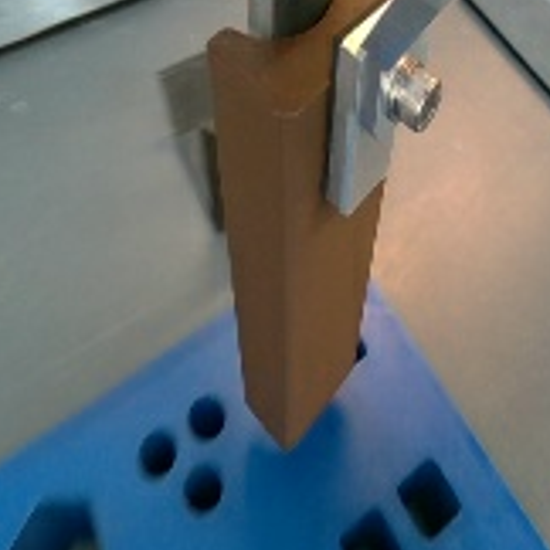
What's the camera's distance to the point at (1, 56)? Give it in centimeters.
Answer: 47.4
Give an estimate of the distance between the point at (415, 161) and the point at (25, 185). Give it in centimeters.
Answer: 29.8
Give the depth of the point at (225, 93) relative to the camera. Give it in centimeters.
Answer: 14.2
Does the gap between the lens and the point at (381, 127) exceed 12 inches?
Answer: nope
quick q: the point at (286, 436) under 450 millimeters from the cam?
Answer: yep
